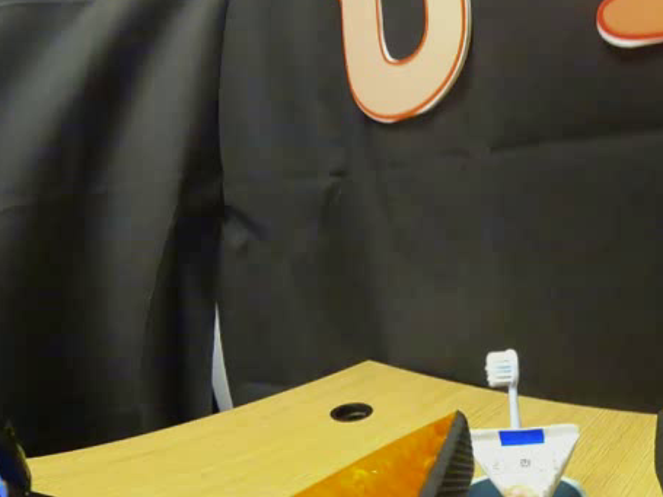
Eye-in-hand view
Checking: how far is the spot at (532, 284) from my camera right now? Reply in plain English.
Somewhere near 40.6 centimetres.
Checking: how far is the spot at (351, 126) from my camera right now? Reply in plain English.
Somewhere near 60.4 centimetres.
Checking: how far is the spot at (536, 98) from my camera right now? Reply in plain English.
Somewhere near 34.6 centimetres.
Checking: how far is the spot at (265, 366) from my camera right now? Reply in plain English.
Somewhere near 79.6 centimetres.
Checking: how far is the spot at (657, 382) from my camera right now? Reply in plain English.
Somewhere near 31.8 centimetres.
